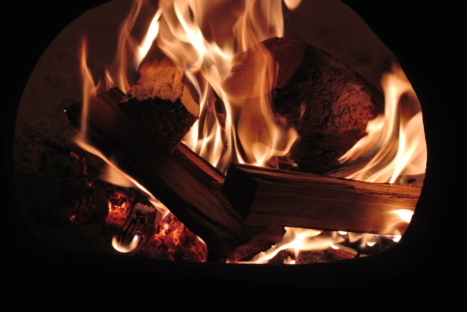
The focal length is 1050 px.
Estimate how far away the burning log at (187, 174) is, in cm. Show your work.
Edge pixels: (91, 100), (250, 240)
Real span ≈ 24.2 cm
Span in the image = √((250 − 91)² + (240 − 100)²) = 212 px
Depth = focal length × real span / span in the image = 1050 × 24.2 / 212 = 119.9 cm
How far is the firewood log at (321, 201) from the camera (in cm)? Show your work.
Edge pixels: (223, 181), (415, 208)
Real span ≈ 23.1 cm
Span in the image = √((415 − 223)² + (208 − 181)²) = 194 px
Depth = focal length × real span / span in the image = 1050 × 23.1 / 194 = 125.0 cm
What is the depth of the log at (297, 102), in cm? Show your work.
Edge pixels: (237, 58), (353, 145)
Real span ≈ 19.0 cm
Span in the image = √((353 − 237)² + (145 − 58)²) = 145 px
Depth = focal length × real span / span in the image = 1050 × 19.0 / 145 = 137.6 cm
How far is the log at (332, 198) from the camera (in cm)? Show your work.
Edge pixels: (222, 184), (414, 209)
Real span ≈ 23.1 cm
Span in the image = √((414 − 222)² + (209 − 184)²) = 194 px
Depth = focal length × real span / span in the image = 1050 × 23.1 / 194 = 125.0 cm
